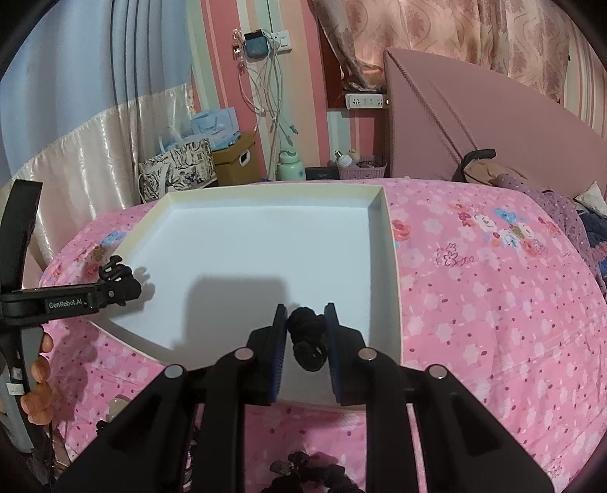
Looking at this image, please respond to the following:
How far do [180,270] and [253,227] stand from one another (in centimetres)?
10.4

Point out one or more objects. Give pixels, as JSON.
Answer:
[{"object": "black knotted hair tie", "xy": [307, 333]}]

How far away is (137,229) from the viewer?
269 millimetres

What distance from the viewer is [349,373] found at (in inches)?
2.67

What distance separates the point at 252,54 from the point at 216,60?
6.37 inches

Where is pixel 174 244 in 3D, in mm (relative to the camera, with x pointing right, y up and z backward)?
(-172, 5, -278)

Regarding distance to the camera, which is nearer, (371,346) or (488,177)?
(371,346)

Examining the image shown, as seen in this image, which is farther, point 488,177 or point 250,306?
point 488,177

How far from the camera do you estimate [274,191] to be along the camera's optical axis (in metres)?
0.296

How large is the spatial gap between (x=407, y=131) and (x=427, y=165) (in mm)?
154

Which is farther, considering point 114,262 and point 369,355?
point 114,262

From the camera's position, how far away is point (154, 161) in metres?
0.543

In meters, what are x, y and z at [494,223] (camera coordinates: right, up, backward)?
(0.246, 0.033, -0.228)

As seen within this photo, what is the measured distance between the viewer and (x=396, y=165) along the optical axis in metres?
0.775

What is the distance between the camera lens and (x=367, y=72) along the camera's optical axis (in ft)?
2.258

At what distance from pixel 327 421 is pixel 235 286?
148 mm

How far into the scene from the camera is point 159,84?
587 millimetres

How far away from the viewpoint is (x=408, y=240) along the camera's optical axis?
9.14 inches
